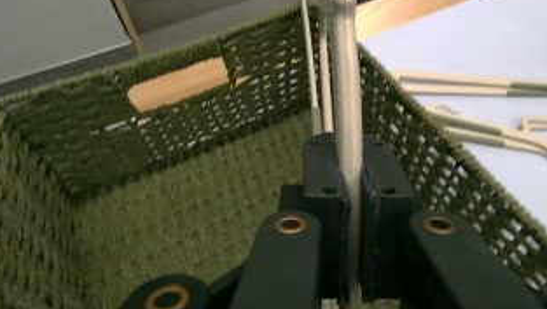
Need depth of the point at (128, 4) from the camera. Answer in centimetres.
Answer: 172
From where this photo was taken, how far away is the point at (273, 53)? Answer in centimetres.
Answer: 34
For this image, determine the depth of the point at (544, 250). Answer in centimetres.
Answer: 18
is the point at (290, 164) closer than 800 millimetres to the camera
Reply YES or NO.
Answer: YES
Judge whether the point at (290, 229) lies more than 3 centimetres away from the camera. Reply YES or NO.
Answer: YES
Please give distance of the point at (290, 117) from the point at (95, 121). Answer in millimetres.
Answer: 178
